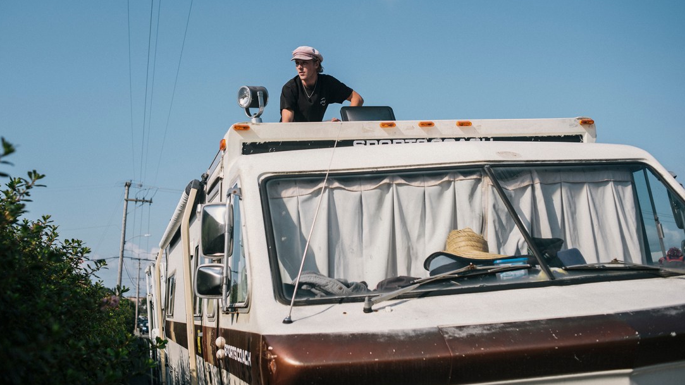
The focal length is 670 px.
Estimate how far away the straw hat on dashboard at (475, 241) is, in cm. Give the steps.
Edges: (446, 240), (509, 256)
Physical span ≈ 39.0 cm
Apparent span = sqrt((509 - 446)^2 + (256 - 240)^2) = 65 px
Distance from the camera = focal length * physical span / apparent span = 670 * 39.0 / 65 = 402.0 cm
